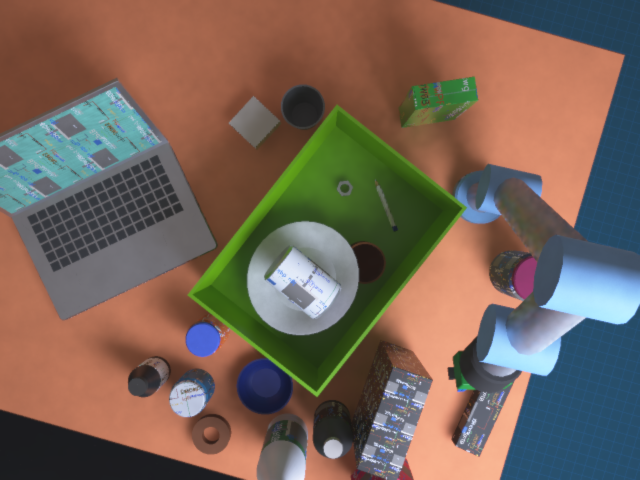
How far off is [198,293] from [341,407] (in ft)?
1.094

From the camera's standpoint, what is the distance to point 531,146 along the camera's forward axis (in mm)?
1177

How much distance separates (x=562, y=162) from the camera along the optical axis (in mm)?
1177

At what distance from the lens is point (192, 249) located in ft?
3.853

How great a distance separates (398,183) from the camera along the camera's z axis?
117.8cm

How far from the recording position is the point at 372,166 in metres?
1.177

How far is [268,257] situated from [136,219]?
0.835ft

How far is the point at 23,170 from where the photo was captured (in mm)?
1079

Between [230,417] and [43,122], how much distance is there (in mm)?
605

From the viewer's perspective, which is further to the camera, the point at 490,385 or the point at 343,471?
the point at 343,471

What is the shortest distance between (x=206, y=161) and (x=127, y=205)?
6.43 inches

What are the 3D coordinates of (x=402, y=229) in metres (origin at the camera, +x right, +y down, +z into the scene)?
(0.150, -0.019, 1.179)

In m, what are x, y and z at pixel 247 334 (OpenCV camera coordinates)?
(-0.117, 0.152, 1.039)

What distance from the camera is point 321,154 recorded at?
3.864 feet

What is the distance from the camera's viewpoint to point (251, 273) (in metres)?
1.126

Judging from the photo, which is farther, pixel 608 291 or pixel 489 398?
pixel 489 398

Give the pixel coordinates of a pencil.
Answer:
[386, 206]

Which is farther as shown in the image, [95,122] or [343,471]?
[343,471]
